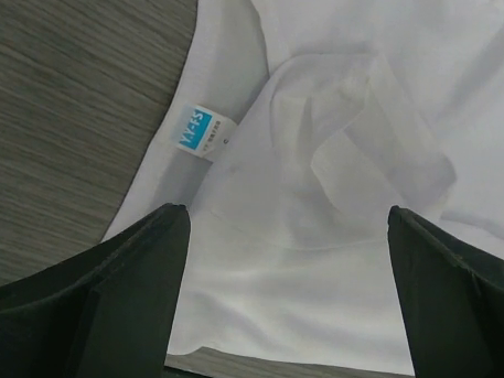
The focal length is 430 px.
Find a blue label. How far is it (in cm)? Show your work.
Pixel: (199, 120)
Edge pixels: (185, 146), (201, 110)
Apparent size = sqrt((201 - 185)^2 + (146 - 110)^2) = 39 px
True size: about 2.0 cm
Distance = focal length * true size / apparent size = 430 * 2.0 / 39 = 22.1 cm
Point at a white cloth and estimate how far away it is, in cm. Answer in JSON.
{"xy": [443, 85], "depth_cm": 29.0}
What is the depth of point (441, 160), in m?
0.282
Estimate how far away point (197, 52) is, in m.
0.223
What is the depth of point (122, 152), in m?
0.216
